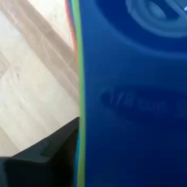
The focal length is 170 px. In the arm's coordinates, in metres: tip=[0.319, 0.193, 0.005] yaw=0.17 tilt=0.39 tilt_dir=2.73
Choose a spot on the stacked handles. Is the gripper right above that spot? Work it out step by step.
Stacked handles: at (91, 129)
Where the gripper would land: (118, 123)
Gap right in the image ≈ 0.004 m
Gap up in the image ≈ 0.015 m, ignoring height (the point only appears below the landing spot because of the viewpoint)
Image right, in the arm's axes = (cos(yaw), sin(yaw)) = (cos(0.17), sin(0.17)) = (0.986, 0.169)
Image up, in the arm's axes = (-sin(yaw), cos(yaw)) = (-0.169, 0.986)
Move = gap right × image right + gap up × image up = 0.004 × (0.986, 0.169) + 0.015 × (-0.169, 0.986) = (0.001, 0.015) m
Goal = tip + move = (0.319, 0.193) + (0.001, 0.015) = (0.320, 0.208) m
Distance to move = √(0.001² + 0.015²) = 0.015 m
Lined up (within 0.02 m)? 0.015 < 0.02, so yes
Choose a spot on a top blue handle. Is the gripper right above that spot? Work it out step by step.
Top blue handle: at (154, 108)
Where the gripper would land: (118, 123)
Gap right in the image ≈ 0.023 m
Gap up in the image ≈ 0.023 m
Image right, in the arm's axes = (cos(yaw), sin(yaw)) = (cos(0.17), sin(0.17)) = (0.986, 0.169)
Image up, in the arm's axes = (-sin(yaw), cos(yaw)) = (-0.169, 0.986)
Move = gap right × image right + gap up × image up = 0.023 × (0.986, 0.169) + 0.023 × (-0.169, 0.986) = (0.019, 0.027) m
Goal = tip + move = (0.319, 0.193) + (0.019, 0.027) = (0.338, 0.220) m
Distance to move = √(0.019² + 0.027²) = 0.033 m
Lined up (within 0.02 m)? 0.033 ≥ 0.02, so no
